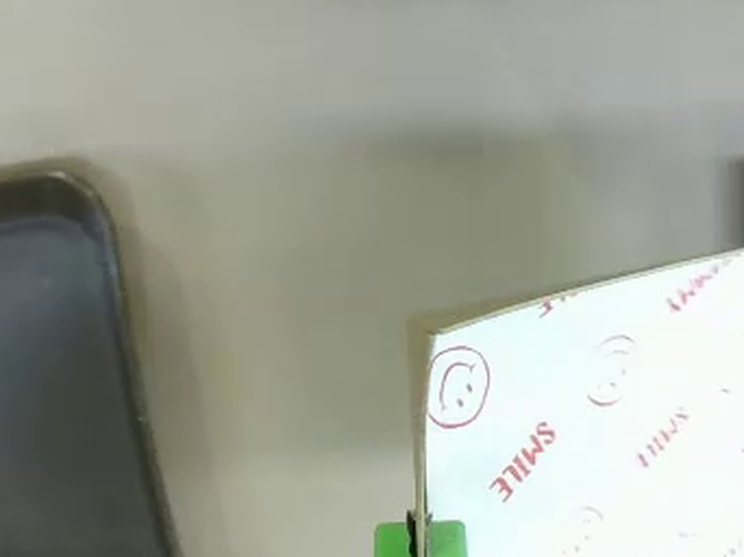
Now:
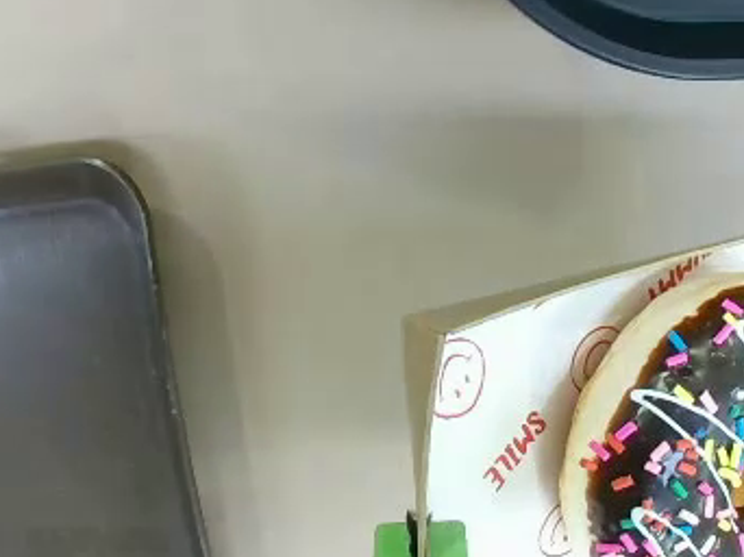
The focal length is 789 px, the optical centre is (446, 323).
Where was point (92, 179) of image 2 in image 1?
[56, 193]
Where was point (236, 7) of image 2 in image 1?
[192, 26]
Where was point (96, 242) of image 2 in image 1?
[61, 258]
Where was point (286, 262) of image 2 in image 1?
[246, 270]
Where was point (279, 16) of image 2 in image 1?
[234, 33]
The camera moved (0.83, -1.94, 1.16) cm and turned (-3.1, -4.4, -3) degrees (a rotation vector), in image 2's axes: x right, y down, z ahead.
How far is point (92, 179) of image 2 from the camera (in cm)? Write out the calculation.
Same point in image 1: (56, 193)
Lens distortion: too large to triangulate
Depth by eye ≈ 29.6 cm
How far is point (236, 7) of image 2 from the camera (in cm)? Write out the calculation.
Same point in image 1: (192, 26)
Lens distortion: too large to triangulate
Depth by eye ≈ 29.3 cm
